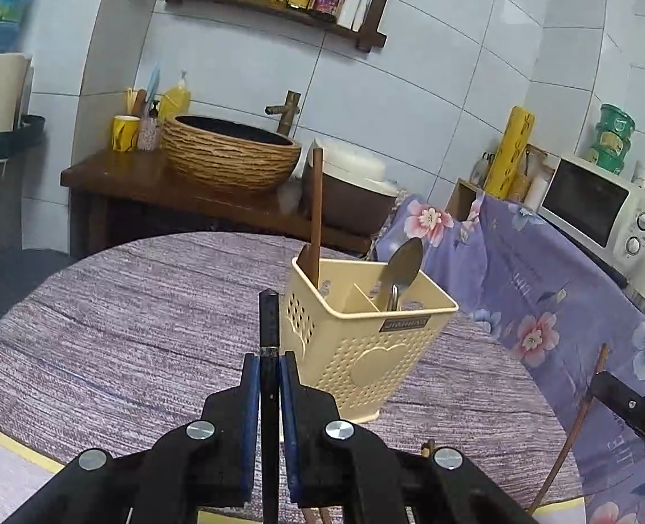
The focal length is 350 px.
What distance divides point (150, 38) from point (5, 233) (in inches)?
30.79

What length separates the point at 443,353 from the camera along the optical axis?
50.7 cm

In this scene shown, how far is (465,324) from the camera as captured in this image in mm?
610

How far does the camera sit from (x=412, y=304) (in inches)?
12.99

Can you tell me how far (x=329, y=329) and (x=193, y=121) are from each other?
920mm

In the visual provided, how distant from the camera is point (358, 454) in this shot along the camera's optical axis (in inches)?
2.58

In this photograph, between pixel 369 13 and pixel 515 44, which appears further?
pixel 515 44

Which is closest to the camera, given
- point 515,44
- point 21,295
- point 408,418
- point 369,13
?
point 408,418

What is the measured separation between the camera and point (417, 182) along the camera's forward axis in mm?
1337

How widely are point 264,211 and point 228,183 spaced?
0.367 ft

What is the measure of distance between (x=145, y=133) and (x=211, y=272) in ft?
2.34

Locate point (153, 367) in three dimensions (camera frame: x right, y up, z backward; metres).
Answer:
(-0.162, -0.103, -0.300)

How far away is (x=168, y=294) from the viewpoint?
1.334ft

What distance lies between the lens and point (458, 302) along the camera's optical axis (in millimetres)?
953

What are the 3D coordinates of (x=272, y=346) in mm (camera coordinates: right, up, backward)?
(-17, -30, -119)

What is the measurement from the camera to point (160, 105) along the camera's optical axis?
96.0cm

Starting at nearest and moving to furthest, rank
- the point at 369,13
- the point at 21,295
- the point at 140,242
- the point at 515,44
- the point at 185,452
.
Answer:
the point at 185,452
the point at 140,242
the point at 21,295
the point at 369,13
the point at 515,44

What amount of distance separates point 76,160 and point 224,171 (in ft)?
1.36

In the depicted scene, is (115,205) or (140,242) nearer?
(140,242)

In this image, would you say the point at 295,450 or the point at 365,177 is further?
the point at 365,177

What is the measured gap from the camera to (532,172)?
1096 mm

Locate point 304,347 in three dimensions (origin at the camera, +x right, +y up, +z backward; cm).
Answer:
(-1.2, -6.1, -24.4)

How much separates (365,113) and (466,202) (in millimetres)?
533
